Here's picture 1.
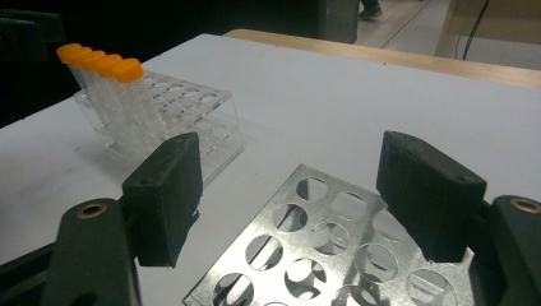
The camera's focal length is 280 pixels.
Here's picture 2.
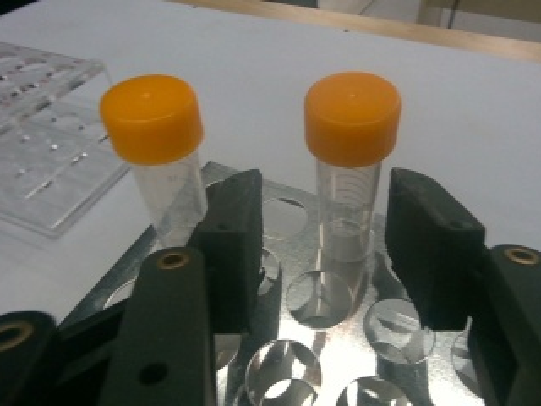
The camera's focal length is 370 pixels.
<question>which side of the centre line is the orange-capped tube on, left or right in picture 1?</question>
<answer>left</answer>
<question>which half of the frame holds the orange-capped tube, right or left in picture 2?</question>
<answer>right</answer>
